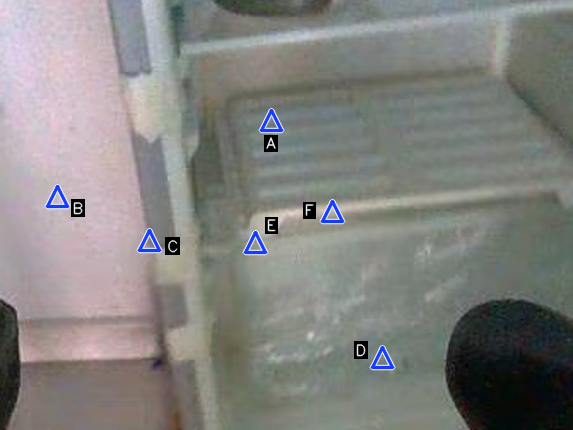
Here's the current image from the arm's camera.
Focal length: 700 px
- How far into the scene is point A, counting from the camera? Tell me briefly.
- It's roughly 28.6 in from the lens.
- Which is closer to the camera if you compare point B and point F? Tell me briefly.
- Point F, I think.
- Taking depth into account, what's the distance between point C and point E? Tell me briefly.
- I'd say 5.2 in.
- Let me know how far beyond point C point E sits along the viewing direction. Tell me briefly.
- 4.5 in, approximately.
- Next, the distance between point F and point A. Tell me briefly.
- Around 6.8 in, point to point.
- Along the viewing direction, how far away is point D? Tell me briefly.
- I'd estimate 28.4 in.
